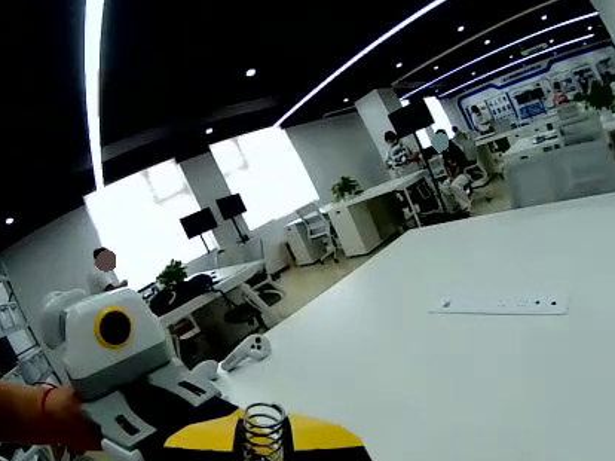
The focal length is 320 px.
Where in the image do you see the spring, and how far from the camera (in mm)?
(260, 445), 94 mm

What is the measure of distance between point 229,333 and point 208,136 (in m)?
3.612

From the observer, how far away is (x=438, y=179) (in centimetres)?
432.1

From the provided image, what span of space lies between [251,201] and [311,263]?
4.837ft

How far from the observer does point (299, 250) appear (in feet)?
16.687

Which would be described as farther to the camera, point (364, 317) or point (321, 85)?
point (321, 85)

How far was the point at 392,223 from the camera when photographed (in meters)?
4.407

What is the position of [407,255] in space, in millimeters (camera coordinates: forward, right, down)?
(1011, 337, 75)

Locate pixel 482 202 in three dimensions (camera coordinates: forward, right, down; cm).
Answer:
(383.1, 240.6, -43.9)

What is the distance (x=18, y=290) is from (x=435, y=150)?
6274 millimetres

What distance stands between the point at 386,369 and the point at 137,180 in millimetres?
4909

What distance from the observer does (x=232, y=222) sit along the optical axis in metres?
4.997

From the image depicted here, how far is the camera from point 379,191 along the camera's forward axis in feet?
12.406

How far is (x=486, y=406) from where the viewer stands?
11.48 inches

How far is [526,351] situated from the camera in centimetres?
34.0

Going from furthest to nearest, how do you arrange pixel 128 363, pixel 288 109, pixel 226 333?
1. pixel 288 109
2. pixel 226 333
3. pixel 128 363

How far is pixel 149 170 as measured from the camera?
4.524 m

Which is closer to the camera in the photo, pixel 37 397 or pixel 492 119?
pixel 37 397
